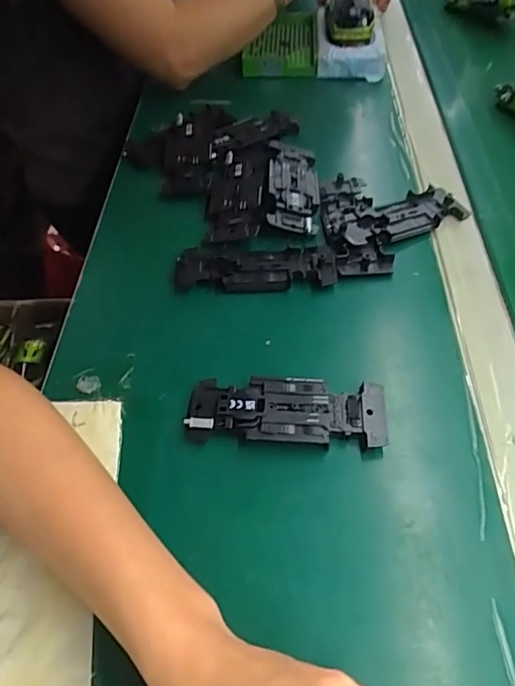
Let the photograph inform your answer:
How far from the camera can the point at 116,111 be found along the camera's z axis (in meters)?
0.611

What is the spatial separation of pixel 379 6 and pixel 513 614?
68.9cm

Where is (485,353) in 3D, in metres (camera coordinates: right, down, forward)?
(0.164, 0.007, 0.380)

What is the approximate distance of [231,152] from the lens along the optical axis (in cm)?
51.3

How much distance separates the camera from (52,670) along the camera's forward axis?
10.48 inches

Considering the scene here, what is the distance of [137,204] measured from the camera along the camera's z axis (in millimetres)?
525

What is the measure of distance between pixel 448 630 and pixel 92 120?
0.646 metres

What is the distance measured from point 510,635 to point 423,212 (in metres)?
0.328

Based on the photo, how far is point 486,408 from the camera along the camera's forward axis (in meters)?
0.355

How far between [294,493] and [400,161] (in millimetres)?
352

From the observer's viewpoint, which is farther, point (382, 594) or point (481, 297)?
point (481, 297)

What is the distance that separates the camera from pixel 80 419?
355mm

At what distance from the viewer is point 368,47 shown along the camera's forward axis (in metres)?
0.596

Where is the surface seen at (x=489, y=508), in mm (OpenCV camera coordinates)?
(136, 97, 311)

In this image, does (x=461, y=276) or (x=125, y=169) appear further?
(x=125, y=169)

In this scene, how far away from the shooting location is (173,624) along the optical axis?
23.4 centimetres

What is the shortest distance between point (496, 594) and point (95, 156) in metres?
0.765

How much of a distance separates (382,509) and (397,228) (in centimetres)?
24.5

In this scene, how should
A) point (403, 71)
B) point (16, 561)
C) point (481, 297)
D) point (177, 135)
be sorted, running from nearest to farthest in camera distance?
point (16, 561) → point (481, 297) → point (177, 135) → point (403, 71)

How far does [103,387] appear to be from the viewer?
0.371 metres

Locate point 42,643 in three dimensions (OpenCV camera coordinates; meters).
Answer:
(-0.111, 0.155, 0.273)

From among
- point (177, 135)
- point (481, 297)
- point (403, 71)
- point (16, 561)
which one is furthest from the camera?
point (403, 71)

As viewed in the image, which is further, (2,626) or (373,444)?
(373,444)
